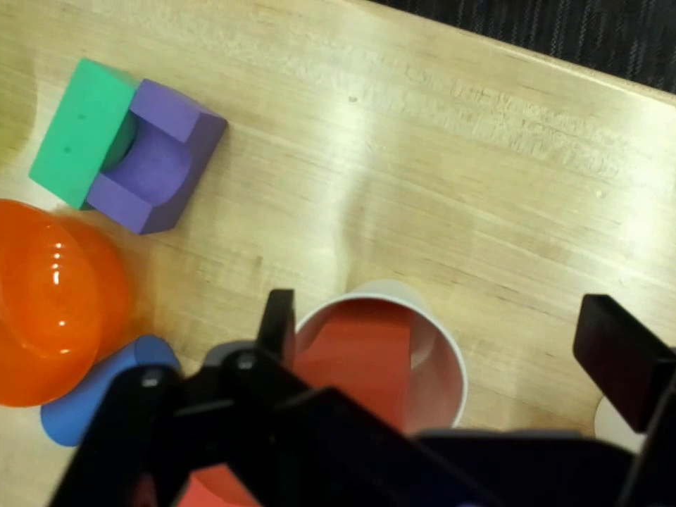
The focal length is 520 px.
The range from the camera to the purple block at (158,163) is 295mm.
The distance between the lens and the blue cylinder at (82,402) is 298mm.
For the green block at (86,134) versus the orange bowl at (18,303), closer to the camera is the green block.
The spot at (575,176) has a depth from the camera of 278mm.
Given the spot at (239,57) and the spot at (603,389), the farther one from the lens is the spot at (239,57).
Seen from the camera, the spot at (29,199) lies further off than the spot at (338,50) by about 46mm.
